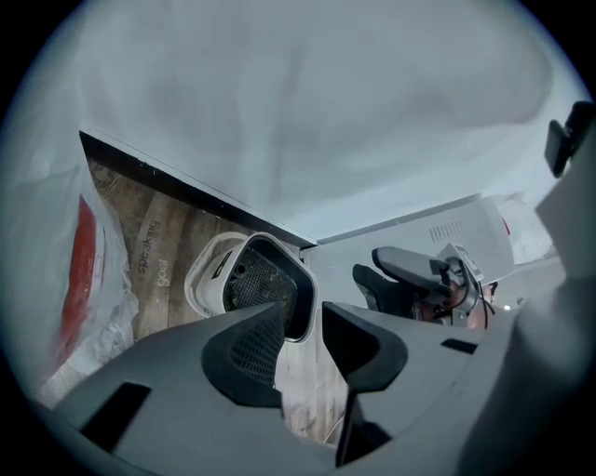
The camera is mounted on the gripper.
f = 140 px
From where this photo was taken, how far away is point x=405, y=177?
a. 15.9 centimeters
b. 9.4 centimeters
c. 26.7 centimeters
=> c
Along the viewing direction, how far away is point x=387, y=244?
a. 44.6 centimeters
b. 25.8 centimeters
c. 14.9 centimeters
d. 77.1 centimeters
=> a
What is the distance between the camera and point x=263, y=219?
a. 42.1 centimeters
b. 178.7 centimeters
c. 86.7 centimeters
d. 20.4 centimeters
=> a
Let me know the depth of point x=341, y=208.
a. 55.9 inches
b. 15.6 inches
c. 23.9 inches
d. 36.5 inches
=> b
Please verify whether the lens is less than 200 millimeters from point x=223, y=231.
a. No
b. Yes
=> a
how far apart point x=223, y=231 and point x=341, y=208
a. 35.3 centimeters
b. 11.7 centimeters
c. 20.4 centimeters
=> a
